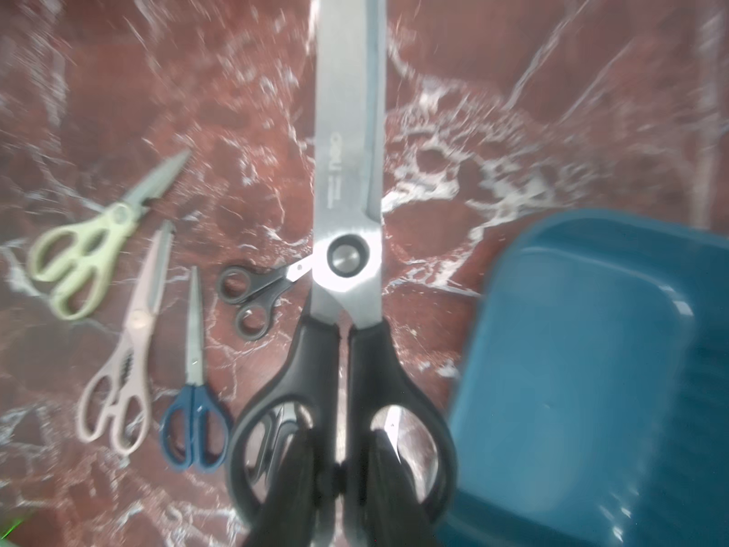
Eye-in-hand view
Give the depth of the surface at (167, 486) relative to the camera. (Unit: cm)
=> Looks like 27.4 cm.
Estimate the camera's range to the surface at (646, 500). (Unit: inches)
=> I'd say 9.2 in.
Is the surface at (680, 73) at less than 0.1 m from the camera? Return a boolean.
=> False
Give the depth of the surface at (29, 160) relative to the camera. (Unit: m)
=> Maybe 0.281 m.
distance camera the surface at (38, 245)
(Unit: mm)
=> That's 274 mm.
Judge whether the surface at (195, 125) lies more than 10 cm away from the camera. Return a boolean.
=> True
